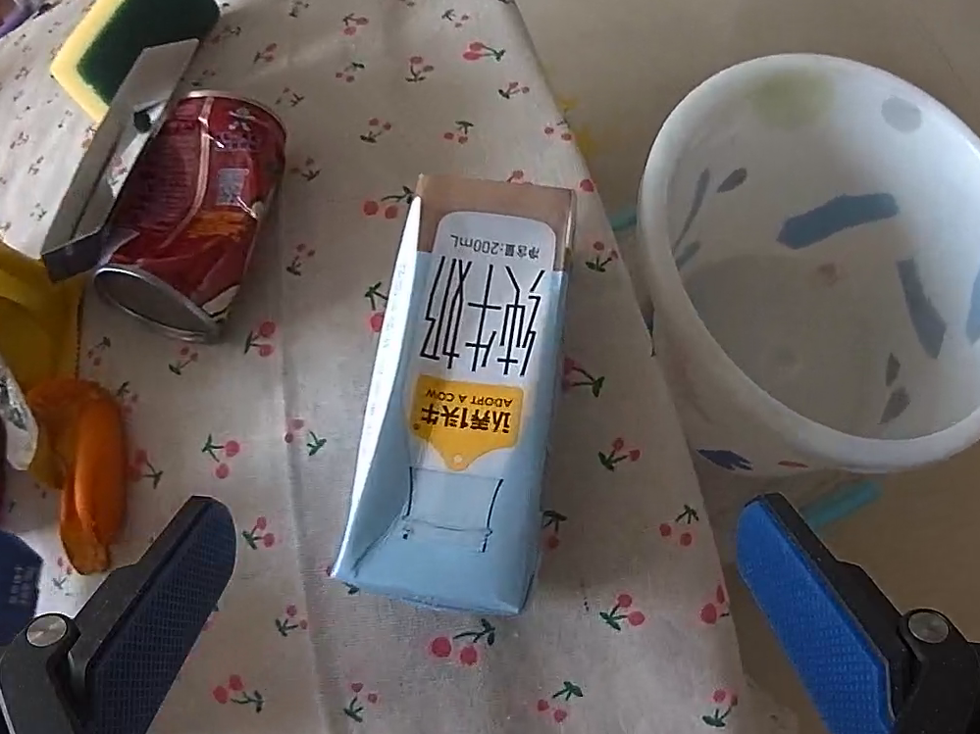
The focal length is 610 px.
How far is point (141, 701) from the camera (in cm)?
6.4
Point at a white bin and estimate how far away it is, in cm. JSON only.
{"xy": [841, 261], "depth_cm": 34.2}
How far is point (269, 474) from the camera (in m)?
0.188
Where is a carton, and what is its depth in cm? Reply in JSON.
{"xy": [443, 513], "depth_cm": 14.2}
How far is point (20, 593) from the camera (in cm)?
15.1
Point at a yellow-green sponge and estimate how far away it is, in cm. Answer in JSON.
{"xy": [154, 4], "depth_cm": 23.1}
